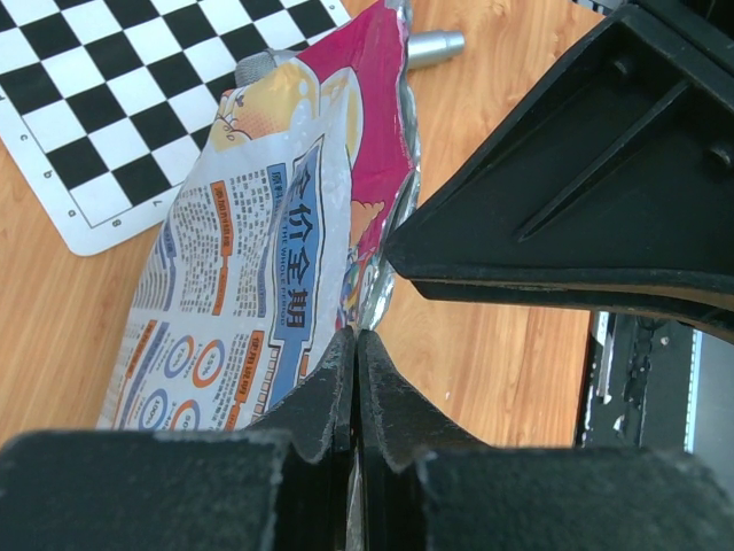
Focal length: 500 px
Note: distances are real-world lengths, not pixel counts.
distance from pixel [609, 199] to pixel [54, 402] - 41.0 centimetres
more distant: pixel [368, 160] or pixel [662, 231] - pixel [368, 160]
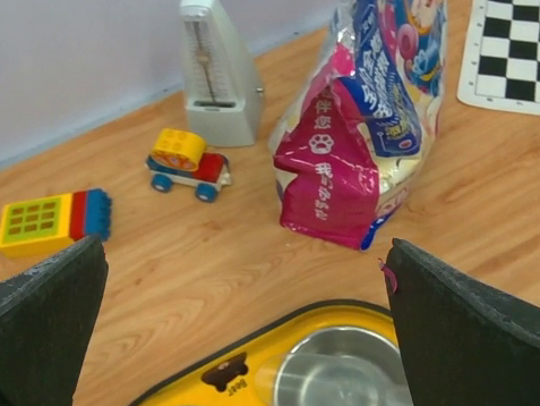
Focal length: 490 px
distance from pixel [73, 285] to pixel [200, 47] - 48.4 centimetres
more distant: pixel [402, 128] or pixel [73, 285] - pixel [402, 128]
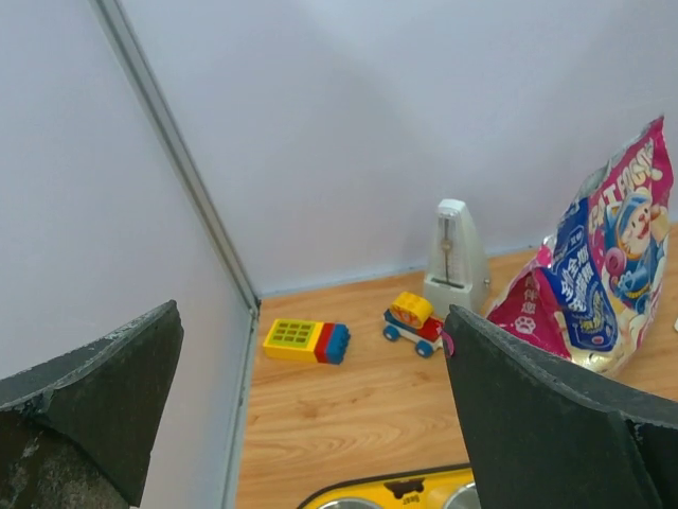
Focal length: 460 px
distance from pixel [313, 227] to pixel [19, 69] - 52.0 centimetres
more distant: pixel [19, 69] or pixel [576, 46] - pixel [576, 46]
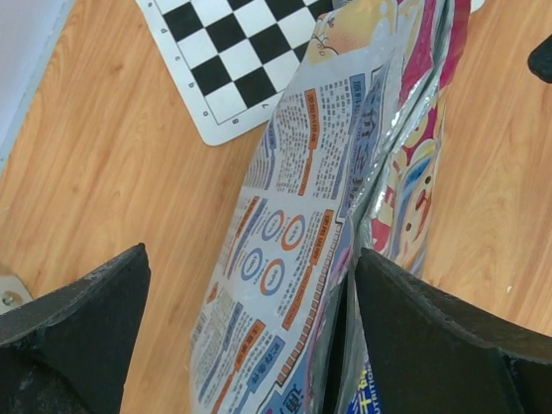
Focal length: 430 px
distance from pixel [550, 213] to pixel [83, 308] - 46.1 centimetres
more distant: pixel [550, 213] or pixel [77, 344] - pixel [550, 213]
